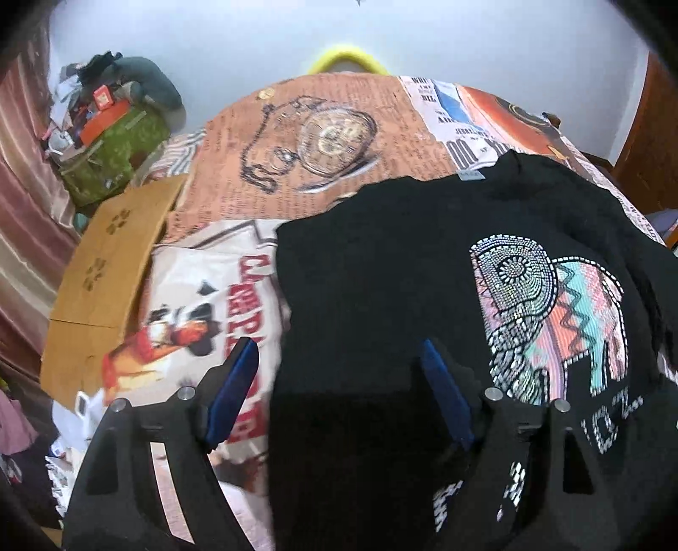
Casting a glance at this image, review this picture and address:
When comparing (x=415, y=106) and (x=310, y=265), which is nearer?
(x=310, y=265)

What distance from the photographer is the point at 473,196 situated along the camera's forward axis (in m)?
0.216

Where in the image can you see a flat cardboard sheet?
[110, 270]

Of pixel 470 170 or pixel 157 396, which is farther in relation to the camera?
pixel 470 170

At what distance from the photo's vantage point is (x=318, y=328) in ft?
0.529

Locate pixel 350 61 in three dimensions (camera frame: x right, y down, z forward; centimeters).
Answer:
(5.0, -98.0, 90.1)

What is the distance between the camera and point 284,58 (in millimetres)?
866

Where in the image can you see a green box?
[114,157]

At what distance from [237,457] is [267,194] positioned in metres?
0.320

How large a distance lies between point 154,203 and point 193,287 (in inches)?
12.79

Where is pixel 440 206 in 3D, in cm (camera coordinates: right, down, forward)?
(8.7, -5.9, 20.8)

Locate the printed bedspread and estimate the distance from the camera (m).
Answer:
[321, 126], 0.381 m

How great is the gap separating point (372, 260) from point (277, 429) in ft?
0.433

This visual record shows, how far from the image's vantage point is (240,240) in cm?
31.4

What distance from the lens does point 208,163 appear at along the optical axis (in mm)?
389

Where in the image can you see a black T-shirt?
(382, 276)

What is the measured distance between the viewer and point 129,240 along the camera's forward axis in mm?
379

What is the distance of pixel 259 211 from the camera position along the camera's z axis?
0.333m

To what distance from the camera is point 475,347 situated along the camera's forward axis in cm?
13.5

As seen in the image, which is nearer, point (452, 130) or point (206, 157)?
point (452, 130)

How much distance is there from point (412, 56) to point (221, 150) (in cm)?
106.7
